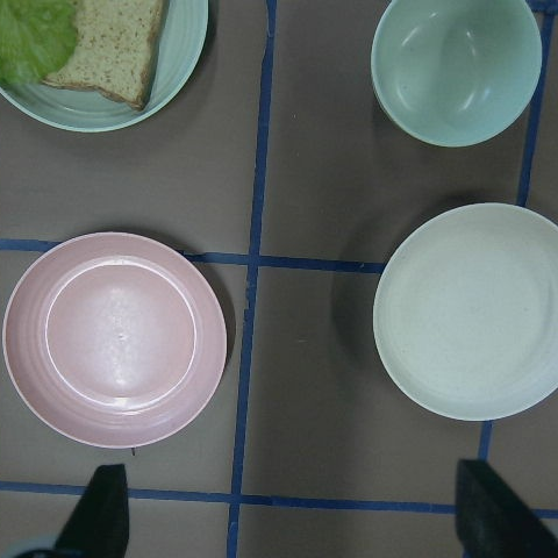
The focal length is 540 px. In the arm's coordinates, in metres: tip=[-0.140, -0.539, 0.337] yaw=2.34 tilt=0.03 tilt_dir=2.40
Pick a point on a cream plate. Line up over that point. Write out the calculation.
Cream plate: at (484, 301)
Where the gripper would land: (252, 300)
Offset right in the image ≈ 0.216 m
Offset up in the image ≈ -0.005 m
Image right, in the arm's axes = (cos(yaw), sin(yaw)) = (cos(2.34), sin(2.34)) = (-0.696, 0.718)
Image up, in the arm's axes = (-sin(yaw), cos(yaw)) = (-0.718, -0.696)
Move = offset right × image right + offset up × image up = 0.216 × (-0.696, 0.718) + (-0.005) × (-0.718, -0.696) = (-0.147, 0.159) m
Goal = tip + move = (-0.140, -0.539) + (-0.147, 0.159) = (-0.287, -0.380) m
Distance to move = √((-0.147)² + 0.159²) = 0.217 m
Lined up to begin with (within 0.02 m)? 0.217 ≥ 0.02, so no
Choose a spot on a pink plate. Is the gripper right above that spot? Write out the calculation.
Pink plate: at (115, 349)
Where the gripper would land: (252, 300)
Offset right in the image ≈ -0.132 m
Offset up in the image ≈ -0.044 m
Image right, in the arm's axes = (cos(yaw), sin(yaw)) = (cos(2.34), sin(2.34)) = (-0.696, 0.718)
Image up, in the arm's axes = (-sin(yaw), cos(yaw)) = (-0.718, -0.696)
Move = offset right × image right + offset up × image up = -0.132 × (-0.696, 0.718) + (-0.044) × (-0.718, -0.696) = (0.123, -0.064) m
Goal = tip + move = (-0.140, -0.539) + (0.123, -0.064) = (-0.017, -0.603) m
Distance to move = √(0.123² + (-0.064)²) = 0.139 m
Lined up (within 0.02 m)? 0.139 ≥ 0.02, so no
